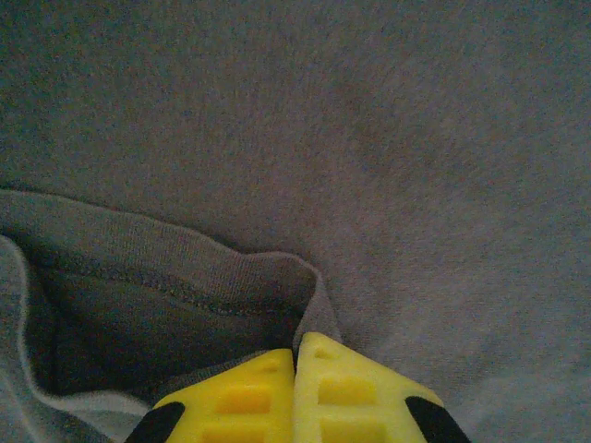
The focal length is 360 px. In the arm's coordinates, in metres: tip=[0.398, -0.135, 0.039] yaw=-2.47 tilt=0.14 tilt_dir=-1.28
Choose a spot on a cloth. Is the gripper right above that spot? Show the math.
Cloth: pixel (392, 143)
Going straight down, the gripper lands at: (292, 313)
Gap right in the picture ≈ 0.029 m
Gap up in the picture ≈ 0.051 m
Picture right, in the arm's axes = (cos(yaw), sin(yaw)) = (cos(-2.47), sin(-2.47)) = (-0.783, -0.622)
Picture up, in the arm's axes = (-sin(yaw), cos(yaw)) = (0.622, -0.783)
Move = gap right · picture right + gap up · picture up = 0.029 · (-0.783, -0.622) + 0.051 · (0.622, -0.783) = (0.009, -0.058) m
Target = tip + move = (0.398, -0.135) + (0.009, -0.058) = (0.407, -0.193) m
Length of the move = √(0.009² + (-0.058)²) = 0.059 m
Lined up (within 0.02 m)? 0.059 ≥ 0.02, so no
